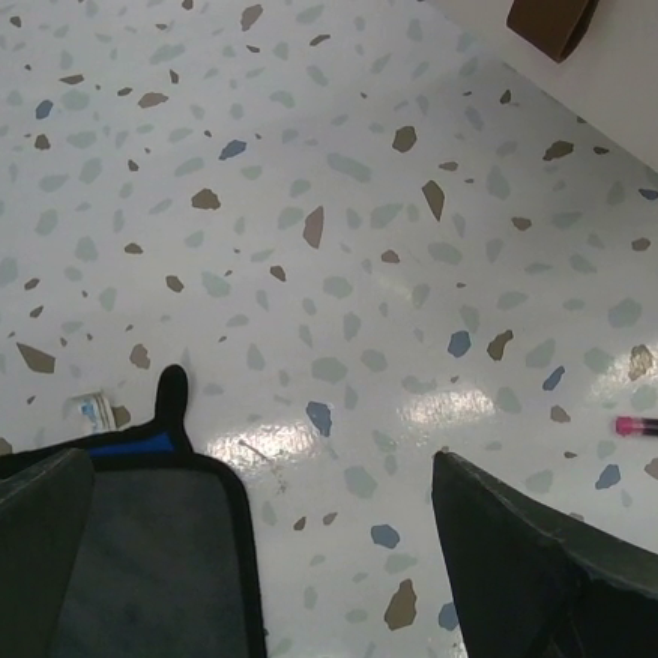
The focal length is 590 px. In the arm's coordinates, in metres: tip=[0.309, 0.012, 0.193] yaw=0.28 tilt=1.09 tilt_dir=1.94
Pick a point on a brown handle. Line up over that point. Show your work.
Brown handle: at (555, 26)
Spot straight below the gripper: (331, 488)
Gap right in the image ≈ 0.084 m
Gap up in the image ≈ 0.119 m
Image right, in the arm's axes = (cos(yaw), sin(yaw)) = (cos(0.28), sin(0.28)) = (0.961, 0.276)
Image up, in the arm's axes = (-sin(yaw), cos(yaw)) = (-0.276, 0.961)
Move = gap right × image right + gap up × image up = 0.084 × (0.961, 0.276) + 0.119 × (-0.276, 0.961) = (0.048, 0.138) m
Target = tip + move = (0.309, 0.012) + (0.048, 0.138) = (0.357, 0.150) m
Length of the move = √(0.048² + 0.138²) = 0.146 m
Lined up before moving (within 0.02 m)? 0.146 ≥ 0.02, so no
